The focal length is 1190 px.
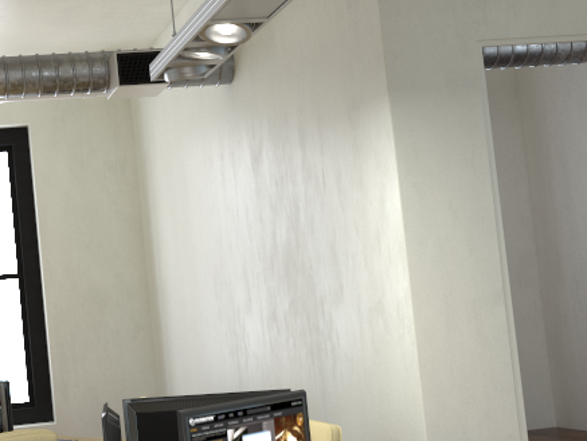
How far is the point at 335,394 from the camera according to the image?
7.83 meters

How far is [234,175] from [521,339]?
6050 mm

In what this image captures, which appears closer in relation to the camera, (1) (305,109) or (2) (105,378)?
(1) (305,109)

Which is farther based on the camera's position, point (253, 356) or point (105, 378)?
point (105, 378)

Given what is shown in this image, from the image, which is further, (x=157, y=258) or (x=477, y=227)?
(x=157, y=258)

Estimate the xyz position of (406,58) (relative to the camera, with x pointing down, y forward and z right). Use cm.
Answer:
(-89, 677, 60)

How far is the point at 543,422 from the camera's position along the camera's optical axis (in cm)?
1451

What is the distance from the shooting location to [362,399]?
24.3ft

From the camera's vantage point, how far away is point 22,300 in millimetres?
13031

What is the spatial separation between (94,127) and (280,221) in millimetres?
5115

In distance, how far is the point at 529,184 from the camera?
48.4 ft

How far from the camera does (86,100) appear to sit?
1318 centimetres

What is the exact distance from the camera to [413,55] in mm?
6786

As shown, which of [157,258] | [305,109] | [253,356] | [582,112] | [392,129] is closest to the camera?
[392,129]

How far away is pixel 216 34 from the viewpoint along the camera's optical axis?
17.6ft

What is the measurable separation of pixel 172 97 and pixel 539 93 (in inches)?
194

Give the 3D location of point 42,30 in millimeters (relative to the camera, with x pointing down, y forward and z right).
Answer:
(-1775, 10926, -2330)

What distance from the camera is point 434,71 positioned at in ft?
22.4

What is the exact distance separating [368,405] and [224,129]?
3.26 m

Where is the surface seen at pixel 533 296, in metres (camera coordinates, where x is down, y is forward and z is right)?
(0.90, 14.64, 2.76)

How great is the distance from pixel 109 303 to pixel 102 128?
6.42 feet

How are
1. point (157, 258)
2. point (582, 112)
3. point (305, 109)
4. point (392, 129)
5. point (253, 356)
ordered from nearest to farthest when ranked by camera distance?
point (392, 129)
point (305, 109)
point (253, 356)
point (157, 258)
point (582, 112)

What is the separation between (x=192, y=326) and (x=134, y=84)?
10.4 feet
